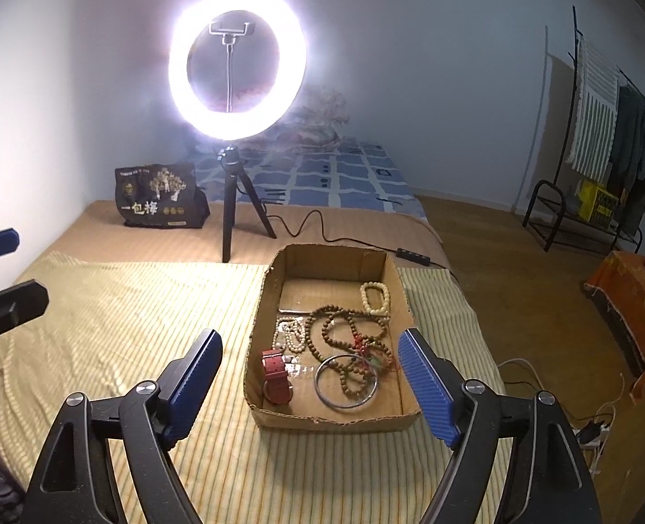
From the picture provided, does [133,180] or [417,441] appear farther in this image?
[133,180]

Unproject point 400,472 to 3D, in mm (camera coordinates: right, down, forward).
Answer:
(81, 211, 206)

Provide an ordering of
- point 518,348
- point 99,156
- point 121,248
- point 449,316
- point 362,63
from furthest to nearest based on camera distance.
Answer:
point 362,63 > point 518,348 > point 99,156 > point 121,248 > point 449,316

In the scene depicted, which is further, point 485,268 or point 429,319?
point 485,268

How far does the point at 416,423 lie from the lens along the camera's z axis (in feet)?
0.83

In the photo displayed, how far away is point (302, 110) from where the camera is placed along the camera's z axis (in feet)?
3.38

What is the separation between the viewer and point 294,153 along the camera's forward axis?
1154 mm

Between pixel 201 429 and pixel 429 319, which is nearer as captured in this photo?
pixel 201 429

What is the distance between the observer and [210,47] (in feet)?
1.03

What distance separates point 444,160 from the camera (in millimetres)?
1601

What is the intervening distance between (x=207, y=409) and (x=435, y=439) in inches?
9.96

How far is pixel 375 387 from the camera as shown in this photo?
0.28 meters

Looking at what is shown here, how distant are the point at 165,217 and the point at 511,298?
4.126 feet

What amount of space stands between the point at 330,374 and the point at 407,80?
166.7cm

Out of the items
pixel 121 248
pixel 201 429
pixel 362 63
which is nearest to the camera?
pixel 201 429

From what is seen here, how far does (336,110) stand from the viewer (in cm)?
103.6

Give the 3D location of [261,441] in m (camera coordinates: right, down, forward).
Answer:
(-0.059, 0.183, 0.230)

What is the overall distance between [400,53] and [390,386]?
1707mm

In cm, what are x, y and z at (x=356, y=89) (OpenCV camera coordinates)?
(21.6, -102.3, 138.6)

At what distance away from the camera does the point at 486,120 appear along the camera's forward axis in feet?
4.56

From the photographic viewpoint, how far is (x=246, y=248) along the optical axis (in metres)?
0.52

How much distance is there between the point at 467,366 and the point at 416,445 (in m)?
0.14

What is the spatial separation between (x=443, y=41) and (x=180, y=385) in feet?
6.25
